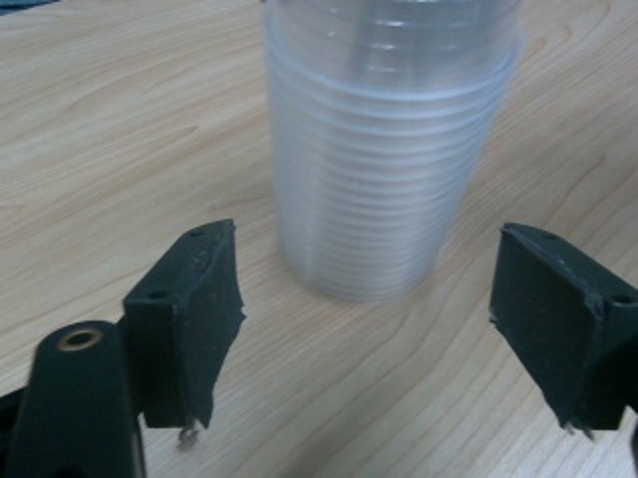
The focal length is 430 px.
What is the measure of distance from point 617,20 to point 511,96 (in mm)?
157

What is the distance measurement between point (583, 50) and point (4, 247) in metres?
0.371

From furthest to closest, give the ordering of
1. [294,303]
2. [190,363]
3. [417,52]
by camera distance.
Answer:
[294,303], [417,52], [190,363]

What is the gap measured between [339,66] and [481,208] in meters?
0.132

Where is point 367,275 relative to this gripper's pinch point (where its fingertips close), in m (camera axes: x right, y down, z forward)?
(0.006, 0.006, 0.046)

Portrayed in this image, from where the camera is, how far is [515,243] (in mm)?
93

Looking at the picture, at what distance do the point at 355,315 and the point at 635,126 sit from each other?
0.214 metres

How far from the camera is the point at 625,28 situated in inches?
12.86

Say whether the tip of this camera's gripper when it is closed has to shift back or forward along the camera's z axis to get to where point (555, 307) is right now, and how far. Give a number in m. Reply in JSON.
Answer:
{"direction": "back", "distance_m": 0.034}

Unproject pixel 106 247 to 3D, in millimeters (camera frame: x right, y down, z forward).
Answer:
(-92, 4, 189)

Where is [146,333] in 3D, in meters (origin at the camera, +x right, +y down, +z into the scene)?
(-0.028, 0.015, 0.070)

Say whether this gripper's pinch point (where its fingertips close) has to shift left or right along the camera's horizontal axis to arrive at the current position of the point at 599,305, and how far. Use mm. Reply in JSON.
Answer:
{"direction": "right", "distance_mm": 34}

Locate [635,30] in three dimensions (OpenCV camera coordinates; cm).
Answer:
(24.2, -16.0, 32.4)

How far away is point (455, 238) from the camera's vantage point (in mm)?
197

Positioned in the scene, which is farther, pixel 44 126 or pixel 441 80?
pixel 44 126

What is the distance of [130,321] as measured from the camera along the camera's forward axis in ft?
0.229

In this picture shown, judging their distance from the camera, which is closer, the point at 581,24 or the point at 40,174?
the point at 40,174

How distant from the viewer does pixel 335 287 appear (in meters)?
0.169

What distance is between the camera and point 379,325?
0.556 feet

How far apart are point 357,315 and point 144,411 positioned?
0.355ft

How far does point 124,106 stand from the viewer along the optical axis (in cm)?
25.0

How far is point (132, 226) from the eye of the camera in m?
0.197

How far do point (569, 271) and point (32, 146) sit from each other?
0.829 ft

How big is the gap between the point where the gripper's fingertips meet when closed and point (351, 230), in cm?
3.0

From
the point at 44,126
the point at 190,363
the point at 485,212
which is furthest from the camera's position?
the point at 44,126

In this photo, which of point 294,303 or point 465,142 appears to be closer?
point 465,142

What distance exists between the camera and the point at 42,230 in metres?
0.194
